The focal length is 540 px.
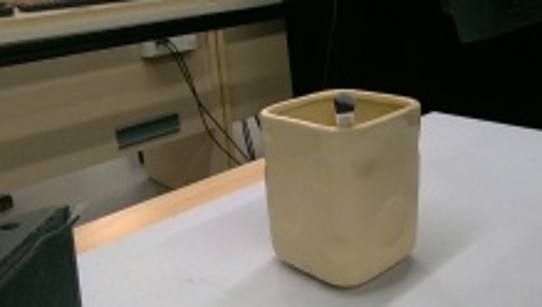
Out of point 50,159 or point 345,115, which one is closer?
point 345,115

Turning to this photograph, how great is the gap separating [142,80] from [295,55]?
44.3cm

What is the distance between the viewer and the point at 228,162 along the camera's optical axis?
1.804 m

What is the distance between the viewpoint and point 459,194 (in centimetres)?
46.3

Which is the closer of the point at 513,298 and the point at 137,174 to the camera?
the point at 513,298

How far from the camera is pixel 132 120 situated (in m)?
1.566

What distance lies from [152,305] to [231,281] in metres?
0.055

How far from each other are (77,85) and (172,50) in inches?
11.18

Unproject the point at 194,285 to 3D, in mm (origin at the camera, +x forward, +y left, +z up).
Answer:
(358, 52, -90)

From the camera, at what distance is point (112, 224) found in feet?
1.656

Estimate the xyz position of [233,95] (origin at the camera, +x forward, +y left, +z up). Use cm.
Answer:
(176.3, 12.1, 18.6)

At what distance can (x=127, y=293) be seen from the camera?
355mm

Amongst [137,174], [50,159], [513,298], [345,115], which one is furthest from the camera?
[137,174]

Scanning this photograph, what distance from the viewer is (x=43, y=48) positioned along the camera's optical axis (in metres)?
1.061

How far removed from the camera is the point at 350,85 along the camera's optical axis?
150.2 cm

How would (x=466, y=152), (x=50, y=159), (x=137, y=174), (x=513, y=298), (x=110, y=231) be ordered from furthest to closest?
(x=137, y=174) > (x=50, y=159) > (x=466, y=152) > (x=110, y=231) > (x=513, y=298)

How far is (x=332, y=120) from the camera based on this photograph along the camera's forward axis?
0.389m

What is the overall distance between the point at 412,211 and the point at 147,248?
0.204 meters

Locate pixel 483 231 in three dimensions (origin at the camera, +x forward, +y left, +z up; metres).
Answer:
(0.399, -0.160, -0.059)

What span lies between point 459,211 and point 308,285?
159 mm

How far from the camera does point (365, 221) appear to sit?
31.7 cm

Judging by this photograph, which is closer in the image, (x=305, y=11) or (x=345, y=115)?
(x=345, y=115)

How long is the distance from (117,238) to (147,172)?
1.817m
